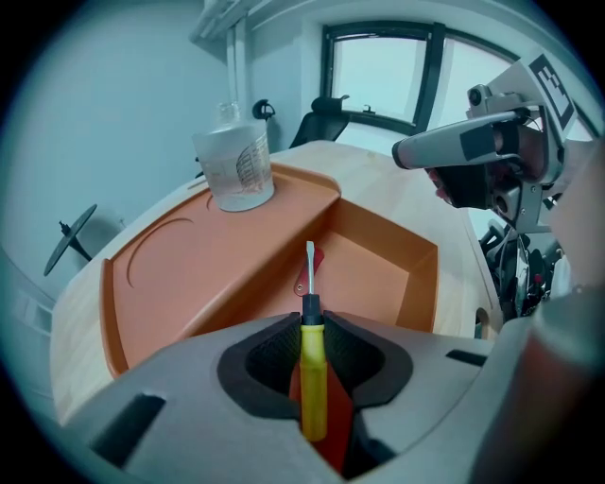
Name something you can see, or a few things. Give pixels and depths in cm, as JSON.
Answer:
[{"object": "jar", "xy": [234, 169], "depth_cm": 9.8}, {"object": "box", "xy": [218, 273], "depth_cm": 8.4}, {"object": "screwdriver", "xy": [313, 368], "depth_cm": 8.4}]

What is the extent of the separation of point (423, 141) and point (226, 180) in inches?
6.01

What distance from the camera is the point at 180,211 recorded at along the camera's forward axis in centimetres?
12.9

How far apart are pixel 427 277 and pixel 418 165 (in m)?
0.101

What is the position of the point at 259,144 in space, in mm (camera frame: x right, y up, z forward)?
(-38, 79, 99)

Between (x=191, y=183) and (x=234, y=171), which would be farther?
(x=191, y=183)

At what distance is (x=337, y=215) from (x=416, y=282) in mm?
118

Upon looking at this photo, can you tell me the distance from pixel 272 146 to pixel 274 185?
1.626 meters

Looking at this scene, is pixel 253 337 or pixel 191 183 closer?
pixel 253 337

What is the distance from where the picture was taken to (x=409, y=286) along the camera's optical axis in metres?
0.137

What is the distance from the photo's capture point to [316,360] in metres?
0.087

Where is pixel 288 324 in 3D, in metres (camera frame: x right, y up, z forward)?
(-0.011, -0.053, 0.084)

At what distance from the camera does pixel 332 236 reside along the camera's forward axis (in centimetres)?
19.2

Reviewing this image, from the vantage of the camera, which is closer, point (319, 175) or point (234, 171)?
point (234, 171)

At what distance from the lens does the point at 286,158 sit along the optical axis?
0.455 meters

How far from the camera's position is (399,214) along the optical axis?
25.4cm

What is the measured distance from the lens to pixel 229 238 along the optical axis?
4.12 inches

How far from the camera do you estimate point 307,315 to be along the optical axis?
0.099 metres
